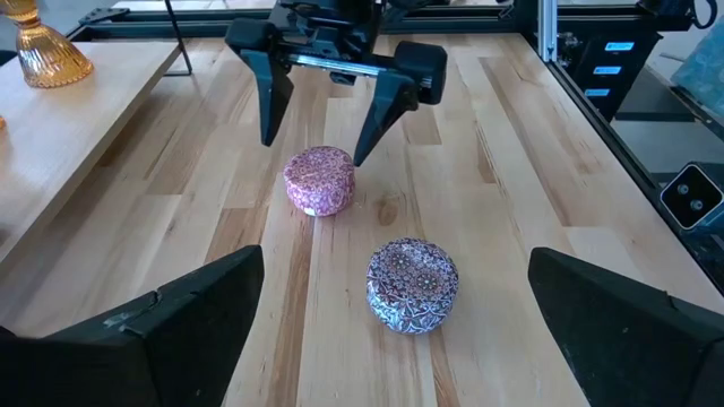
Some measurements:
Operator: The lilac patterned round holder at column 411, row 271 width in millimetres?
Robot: 60
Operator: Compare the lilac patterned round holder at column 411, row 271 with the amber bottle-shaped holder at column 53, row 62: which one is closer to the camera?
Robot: lilac patterned round holder
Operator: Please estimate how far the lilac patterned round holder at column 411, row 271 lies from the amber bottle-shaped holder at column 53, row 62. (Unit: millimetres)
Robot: 465
